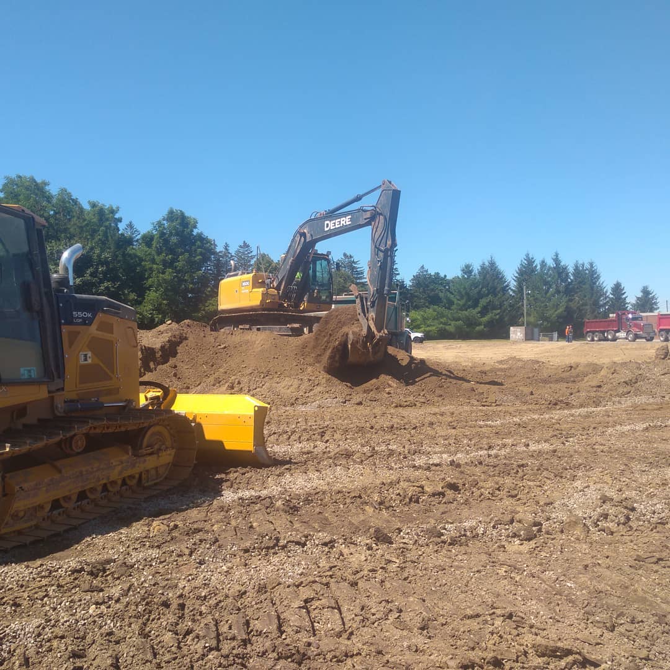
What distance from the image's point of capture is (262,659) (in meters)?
3.13

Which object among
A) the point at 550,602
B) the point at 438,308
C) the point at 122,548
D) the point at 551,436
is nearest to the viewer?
the point at 550,602

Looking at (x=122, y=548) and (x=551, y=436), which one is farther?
(x=551, y=436)

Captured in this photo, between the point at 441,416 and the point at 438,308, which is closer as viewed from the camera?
the point at 441,416

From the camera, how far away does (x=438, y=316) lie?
5962 centimetres

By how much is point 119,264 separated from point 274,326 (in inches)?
680

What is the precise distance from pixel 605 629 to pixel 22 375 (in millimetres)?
4572

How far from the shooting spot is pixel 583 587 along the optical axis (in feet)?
13.0

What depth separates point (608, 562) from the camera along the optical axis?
4.36 meters

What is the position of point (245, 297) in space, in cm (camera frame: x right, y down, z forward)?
(-291, -122, 1859)

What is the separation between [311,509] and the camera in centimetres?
568

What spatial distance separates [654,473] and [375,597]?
475 centimetres

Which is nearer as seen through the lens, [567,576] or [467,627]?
[467,627]

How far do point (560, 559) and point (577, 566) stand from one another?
5.8 inches

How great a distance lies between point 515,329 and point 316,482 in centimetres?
4852

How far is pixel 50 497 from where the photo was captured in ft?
16.0

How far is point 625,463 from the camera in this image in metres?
7.43

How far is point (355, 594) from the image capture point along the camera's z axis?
384 centimetres

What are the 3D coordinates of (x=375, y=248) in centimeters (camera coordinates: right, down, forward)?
(107, -231, 1531)

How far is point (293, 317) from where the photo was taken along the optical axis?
1798 cm

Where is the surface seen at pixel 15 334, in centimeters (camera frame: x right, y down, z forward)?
(-258, -1, 464)

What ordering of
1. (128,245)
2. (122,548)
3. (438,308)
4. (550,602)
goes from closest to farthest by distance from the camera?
(550,602), (122,548), (128,245), (438,308)

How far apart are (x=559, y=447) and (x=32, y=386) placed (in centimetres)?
711
